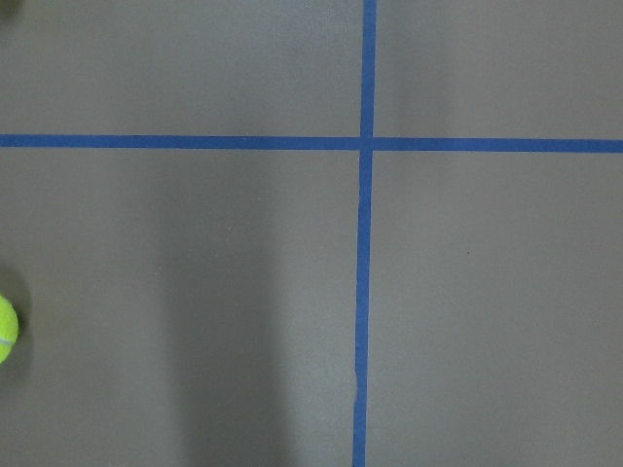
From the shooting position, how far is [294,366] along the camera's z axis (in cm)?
36.2

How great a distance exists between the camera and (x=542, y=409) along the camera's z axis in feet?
1.174

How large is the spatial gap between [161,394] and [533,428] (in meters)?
0.302

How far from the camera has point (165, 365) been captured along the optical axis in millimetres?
365

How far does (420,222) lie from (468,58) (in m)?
0.130

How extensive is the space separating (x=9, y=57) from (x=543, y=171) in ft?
1.408

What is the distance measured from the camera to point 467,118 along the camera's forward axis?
34.6 centimetres

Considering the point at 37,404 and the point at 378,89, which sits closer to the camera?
the point at 378,89

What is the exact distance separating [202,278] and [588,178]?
1.021 feet

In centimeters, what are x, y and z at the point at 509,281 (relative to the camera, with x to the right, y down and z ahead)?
(15.5, 3.9, 35.3)

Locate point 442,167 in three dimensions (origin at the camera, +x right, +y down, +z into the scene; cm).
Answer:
(10.1, -5.0, 34.9)

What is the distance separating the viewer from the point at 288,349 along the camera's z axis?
361 mm

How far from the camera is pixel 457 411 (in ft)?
1.180

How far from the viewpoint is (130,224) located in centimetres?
35.9

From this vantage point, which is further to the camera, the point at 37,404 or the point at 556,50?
the point at 37,404

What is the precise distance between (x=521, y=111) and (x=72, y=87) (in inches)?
13.81

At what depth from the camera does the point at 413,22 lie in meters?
0.343

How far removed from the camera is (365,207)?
0.353m

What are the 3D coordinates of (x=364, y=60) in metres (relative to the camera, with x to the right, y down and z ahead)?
(0.041, -0.132, 0.346)

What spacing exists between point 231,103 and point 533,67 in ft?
0.768
